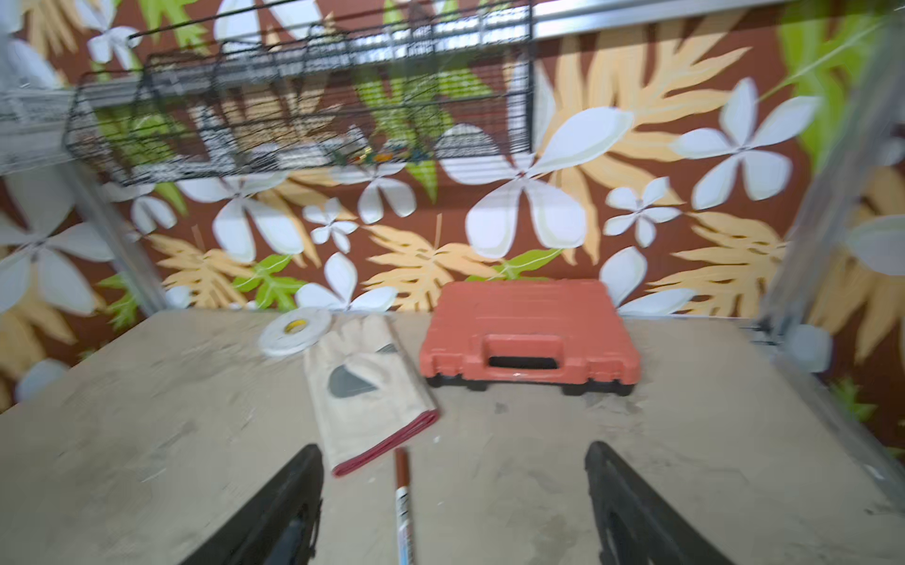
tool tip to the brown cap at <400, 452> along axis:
6.9 in
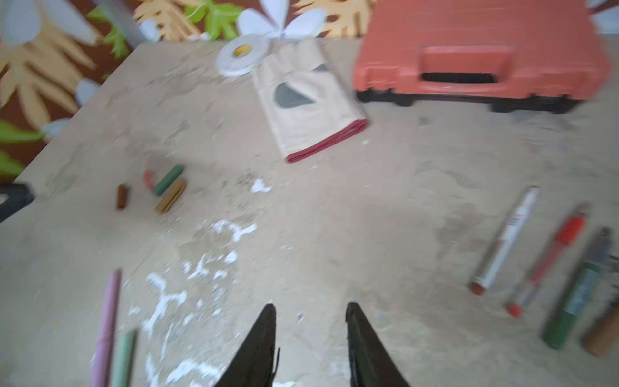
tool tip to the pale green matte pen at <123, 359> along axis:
3.0 in
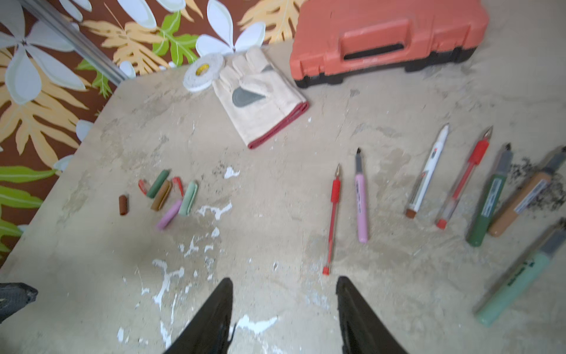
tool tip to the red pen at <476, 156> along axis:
6.1 in
